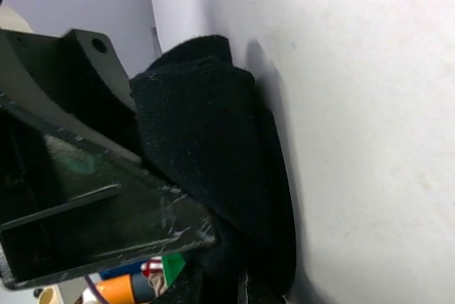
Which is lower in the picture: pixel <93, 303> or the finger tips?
In the picture, pixel <93, 303> appears lower than the finger tips.
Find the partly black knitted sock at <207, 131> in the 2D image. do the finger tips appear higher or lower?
In the 2D image, the finger tips appear lower than the partly black knitted sock at <207, 131>.
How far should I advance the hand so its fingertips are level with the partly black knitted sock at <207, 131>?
The partly black knitted sock at <207, 131>: 8 millimetres.
